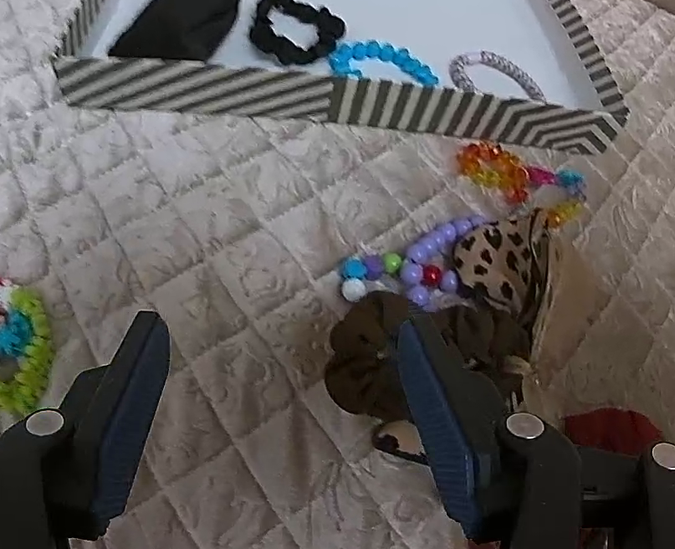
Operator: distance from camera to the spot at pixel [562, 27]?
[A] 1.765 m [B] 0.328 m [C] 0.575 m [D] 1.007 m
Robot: B
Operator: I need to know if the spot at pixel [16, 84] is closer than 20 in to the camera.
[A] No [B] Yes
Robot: B
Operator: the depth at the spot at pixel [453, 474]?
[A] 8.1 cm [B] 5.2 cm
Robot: A
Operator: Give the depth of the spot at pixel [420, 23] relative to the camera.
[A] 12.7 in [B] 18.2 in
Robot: A
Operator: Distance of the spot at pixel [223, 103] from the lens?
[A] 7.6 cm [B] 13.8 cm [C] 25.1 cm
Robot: C
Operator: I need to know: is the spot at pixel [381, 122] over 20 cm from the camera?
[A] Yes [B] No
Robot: A
